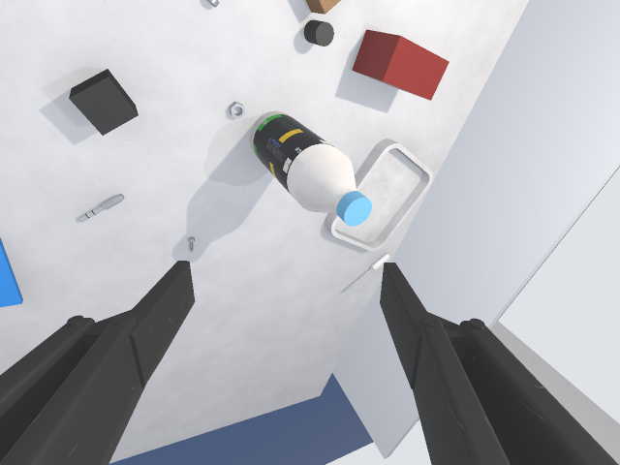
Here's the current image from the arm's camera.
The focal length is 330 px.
In this image, the depth of the cylinder @ (319, 32) is roughly 357 mm.
Weighing the bottle @ (308, 168) against the nut @ (240, 112) for camera distance, the nearer is the bottle.
Going straight from the nut @ (240, 112) to the point at (256, 189) covers 110 mm.
The distance from the camera to the point at (120, 132) comes out to 347 mm.
